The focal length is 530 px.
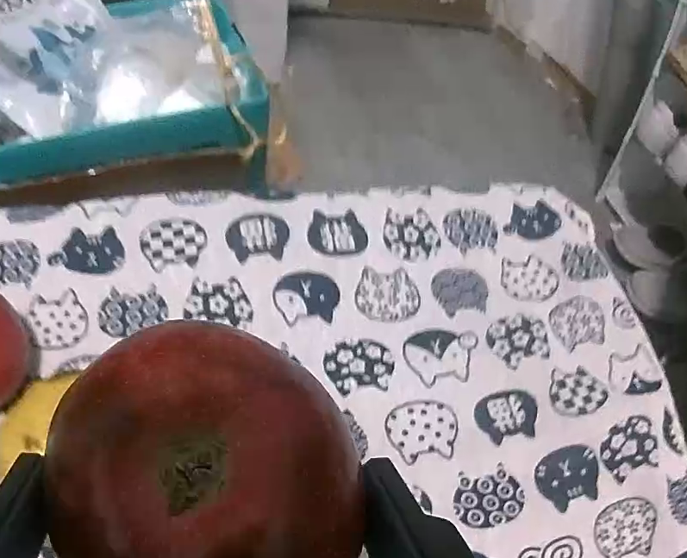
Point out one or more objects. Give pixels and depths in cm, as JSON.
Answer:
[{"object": "pear", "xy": [30, 424], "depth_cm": 18.4}, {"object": "large dark red apple", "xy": [205, 506], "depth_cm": 7.4}]

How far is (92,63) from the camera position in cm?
45.2

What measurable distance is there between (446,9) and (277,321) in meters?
1.65

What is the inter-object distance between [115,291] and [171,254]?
4.1 centimetres

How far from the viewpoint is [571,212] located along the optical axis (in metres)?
0.38

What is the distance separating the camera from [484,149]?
3.815 feet

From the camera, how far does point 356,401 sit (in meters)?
0.29

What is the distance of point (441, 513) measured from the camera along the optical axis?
25.4cm

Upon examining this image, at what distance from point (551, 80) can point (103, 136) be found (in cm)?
148.3

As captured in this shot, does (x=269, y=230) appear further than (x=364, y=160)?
No

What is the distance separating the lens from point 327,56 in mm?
1351

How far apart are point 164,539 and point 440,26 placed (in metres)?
1.83

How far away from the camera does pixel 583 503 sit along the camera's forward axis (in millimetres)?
259

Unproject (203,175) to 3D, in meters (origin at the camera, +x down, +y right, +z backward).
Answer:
(-0.103, -0.134, -0.504)

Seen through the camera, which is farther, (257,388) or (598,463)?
(598,463)

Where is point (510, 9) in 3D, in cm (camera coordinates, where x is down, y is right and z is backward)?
(-89.8, 61.5, -158.0)

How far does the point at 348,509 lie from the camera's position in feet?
0.29

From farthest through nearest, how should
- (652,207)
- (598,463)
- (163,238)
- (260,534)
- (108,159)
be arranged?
(652,207), (108,159), (163,238), (598,463), (260,534)
